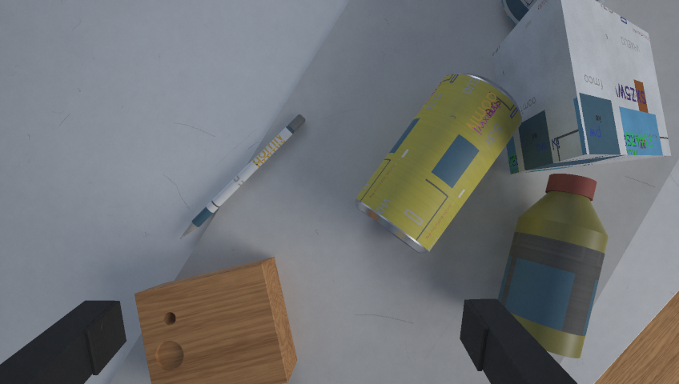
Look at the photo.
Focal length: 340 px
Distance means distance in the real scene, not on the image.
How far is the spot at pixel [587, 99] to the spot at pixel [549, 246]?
around 10 centimeters
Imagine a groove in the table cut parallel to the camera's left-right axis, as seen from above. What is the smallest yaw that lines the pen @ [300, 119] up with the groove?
around 45 deg
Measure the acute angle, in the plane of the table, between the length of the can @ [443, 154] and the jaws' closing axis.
around 54 deg
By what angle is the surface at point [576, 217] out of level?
around 35 deg
